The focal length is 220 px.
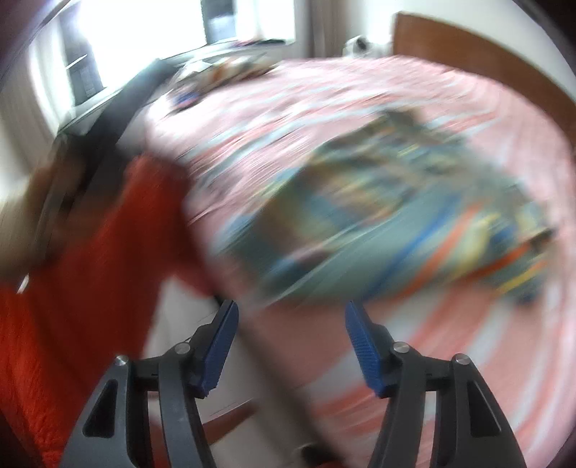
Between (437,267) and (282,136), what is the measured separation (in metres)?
0.26

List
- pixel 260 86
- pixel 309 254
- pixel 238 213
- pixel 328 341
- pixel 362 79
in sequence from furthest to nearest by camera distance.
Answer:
pixel 362 79, pixel 260 86, pixel 238 213, pixel 309 254, pixel 328 341

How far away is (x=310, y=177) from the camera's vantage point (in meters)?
0.23

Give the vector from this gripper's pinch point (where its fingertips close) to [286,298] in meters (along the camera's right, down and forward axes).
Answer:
(-0.005, 0.003, 0.037)

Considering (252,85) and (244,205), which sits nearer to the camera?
(244,205)

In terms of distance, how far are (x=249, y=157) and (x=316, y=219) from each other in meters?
0.13

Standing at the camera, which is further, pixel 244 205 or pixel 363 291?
pixel 244 205

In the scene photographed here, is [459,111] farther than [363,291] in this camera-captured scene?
Yes

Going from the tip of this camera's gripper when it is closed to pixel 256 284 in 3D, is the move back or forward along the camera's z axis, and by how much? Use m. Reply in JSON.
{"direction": "forward", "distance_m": 0.047}

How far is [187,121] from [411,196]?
436 millimetres

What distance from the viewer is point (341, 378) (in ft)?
0.45

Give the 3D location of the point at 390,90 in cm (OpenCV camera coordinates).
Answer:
(30.3, -48.0, 50.9)

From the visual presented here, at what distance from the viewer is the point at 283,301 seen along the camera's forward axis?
166 mm

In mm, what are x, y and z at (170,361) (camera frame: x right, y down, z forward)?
(-43, 41, 64)

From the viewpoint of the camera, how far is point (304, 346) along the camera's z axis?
15.3cm

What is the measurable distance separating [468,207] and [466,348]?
181mm

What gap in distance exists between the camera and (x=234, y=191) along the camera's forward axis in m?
0.23

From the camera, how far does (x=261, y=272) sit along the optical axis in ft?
0.59

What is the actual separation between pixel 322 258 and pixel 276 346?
8.0 centimetres

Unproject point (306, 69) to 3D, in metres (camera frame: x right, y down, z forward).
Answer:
(0.057, -0.669, 0.647)

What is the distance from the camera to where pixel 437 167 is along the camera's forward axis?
26.3cm

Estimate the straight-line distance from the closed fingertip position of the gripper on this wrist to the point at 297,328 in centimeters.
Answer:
3.8

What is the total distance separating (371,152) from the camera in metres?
0.27

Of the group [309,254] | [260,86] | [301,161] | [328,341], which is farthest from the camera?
[260,86]

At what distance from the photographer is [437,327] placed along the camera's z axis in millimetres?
142

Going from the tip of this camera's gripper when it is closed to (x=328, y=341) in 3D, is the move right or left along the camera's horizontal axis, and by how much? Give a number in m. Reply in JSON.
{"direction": "right", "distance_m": 0.026}

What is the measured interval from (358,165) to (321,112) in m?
0.17
